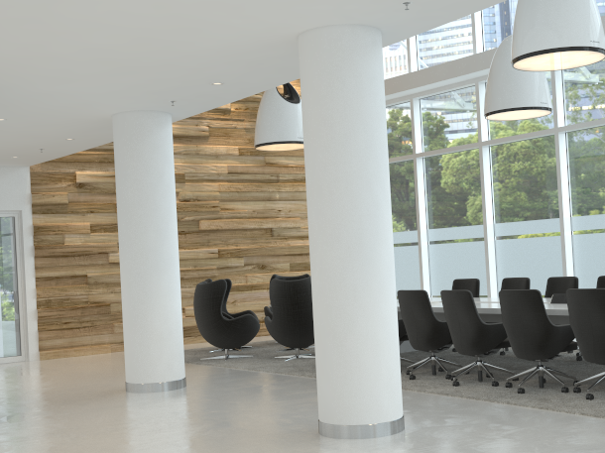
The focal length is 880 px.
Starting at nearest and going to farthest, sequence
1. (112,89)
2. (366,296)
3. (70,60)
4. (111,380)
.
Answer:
1. (366,296)
2. (70,60)
3. (112,89)
4. (111,380)

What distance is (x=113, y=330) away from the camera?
48.5 feet

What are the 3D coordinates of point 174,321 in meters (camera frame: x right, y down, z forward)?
(-1.42, 1.06, 9.82)

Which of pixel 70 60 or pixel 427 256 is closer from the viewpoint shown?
pixel 70 60

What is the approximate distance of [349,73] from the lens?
661 centimetres

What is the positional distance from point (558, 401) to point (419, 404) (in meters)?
1.22

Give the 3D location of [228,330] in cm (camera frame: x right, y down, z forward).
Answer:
(-103, 145, 1229)

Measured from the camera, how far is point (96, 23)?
6296mm

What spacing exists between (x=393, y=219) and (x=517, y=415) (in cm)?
993

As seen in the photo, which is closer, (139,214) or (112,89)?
(112,89)

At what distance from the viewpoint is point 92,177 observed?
1476cm

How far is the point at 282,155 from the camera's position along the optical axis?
16.7 metres

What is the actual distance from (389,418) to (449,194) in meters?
9.52

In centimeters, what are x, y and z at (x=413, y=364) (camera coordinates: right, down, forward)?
(135, 168, 1064)

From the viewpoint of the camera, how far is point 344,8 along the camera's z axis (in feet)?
20.3

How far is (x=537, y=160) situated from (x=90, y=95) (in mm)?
7883

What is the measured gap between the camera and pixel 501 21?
48.0ft

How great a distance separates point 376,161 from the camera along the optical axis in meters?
6.65

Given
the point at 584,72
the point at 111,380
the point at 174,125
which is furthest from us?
the point at 174,125

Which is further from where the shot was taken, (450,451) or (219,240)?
(219,240)

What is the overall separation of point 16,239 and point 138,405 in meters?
6.35

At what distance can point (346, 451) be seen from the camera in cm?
610

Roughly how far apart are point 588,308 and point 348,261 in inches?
93.4
